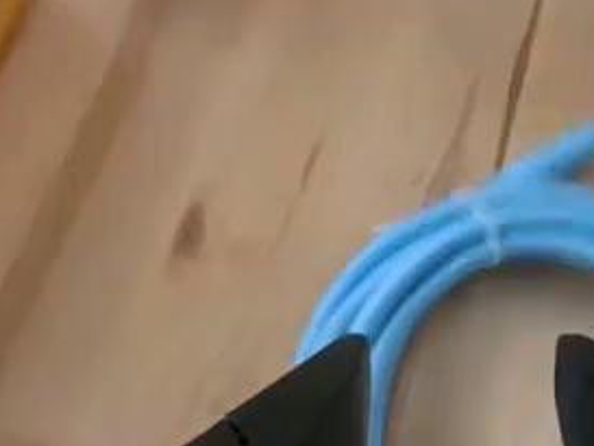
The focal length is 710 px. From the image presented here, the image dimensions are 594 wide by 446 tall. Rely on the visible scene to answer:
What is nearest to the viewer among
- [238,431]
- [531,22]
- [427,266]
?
[238,431]

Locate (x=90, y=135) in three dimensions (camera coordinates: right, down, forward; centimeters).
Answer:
(-6.4, -2.7, 23.1)

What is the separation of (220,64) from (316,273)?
0.080 metres

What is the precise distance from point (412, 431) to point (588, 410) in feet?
0.325

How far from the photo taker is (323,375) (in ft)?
0.292

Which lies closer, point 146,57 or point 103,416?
point 103,416

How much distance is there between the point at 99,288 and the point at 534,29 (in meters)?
0.157

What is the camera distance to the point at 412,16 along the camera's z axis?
0.761 feet

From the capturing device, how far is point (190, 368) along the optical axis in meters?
0.197

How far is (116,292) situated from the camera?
209 millimetres

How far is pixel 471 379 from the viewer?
0.183 metres

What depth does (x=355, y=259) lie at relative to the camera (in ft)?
0.629

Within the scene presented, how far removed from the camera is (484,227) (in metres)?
0.185

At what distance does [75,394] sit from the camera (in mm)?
199

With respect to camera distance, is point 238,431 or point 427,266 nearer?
point 238,431

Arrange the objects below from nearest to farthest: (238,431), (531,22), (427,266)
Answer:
(238,431)
(427,266)
(531,22)

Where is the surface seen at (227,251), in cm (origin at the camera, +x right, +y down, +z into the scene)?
(-1.9, 0.8, 20.9)

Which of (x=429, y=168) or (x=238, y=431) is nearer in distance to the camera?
(x=238, y=431)

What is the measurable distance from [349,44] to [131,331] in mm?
112

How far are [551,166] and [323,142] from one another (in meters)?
0.069

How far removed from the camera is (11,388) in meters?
0.203

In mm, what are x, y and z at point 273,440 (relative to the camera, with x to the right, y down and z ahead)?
(-2, 22, 71)

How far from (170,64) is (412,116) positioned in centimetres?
8.1
